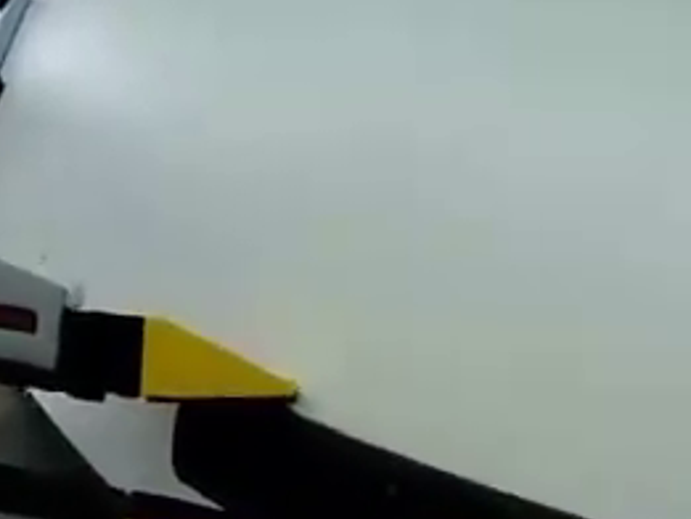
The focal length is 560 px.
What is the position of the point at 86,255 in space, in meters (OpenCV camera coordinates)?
(-0.120, -0.006, 0.240)

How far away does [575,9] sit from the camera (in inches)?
5.26

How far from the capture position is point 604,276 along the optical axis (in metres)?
0.108

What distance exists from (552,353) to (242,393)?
7.3 centimetres

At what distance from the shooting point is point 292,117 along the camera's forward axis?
0.587 ft

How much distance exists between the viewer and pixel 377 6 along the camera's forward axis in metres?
0.177

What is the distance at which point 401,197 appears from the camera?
144mm

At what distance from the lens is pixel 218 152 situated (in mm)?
198

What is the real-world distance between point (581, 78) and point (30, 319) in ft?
0.454

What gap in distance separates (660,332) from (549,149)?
0.050m

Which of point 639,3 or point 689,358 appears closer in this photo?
point 689,358

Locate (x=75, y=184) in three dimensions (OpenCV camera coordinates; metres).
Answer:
(-0.144, -0.044, 0.272)

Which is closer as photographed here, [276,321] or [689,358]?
[689,358]

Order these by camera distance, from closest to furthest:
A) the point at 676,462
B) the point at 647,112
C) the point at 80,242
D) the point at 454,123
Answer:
the point at 676,462, the point at 647,112, the point at 454,123, the point at 80,242

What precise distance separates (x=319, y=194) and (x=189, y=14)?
0.524 ft

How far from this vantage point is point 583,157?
0.388 ft

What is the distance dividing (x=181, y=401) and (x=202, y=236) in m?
0.075

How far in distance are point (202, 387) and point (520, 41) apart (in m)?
0.119

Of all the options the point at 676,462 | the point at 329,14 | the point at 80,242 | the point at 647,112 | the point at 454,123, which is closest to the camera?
the point at 676,462

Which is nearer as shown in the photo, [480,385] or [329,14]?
[480,385]

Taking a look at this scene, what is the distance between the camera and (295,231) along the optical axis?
0.533 feet

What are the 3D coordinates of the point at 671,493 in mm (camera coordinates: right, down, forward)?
(61, 44, 87)

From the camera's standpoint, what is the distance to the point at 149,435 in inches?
7.17
